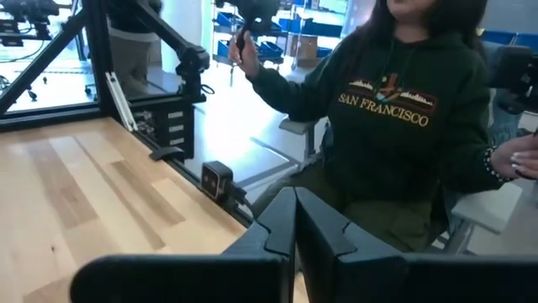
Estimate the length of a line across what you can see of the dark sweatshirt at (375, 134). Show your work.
Real span ≈ 42.1 cm
Endpoints: (364, 49), (384, 199)
Span in the image = sqrt((384 - 364)^2 + (199 - 49)^2) = 151 px
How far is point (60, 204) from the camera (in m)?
0.39
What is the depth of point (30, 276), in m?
0.29
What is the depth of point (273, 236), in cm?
6.7
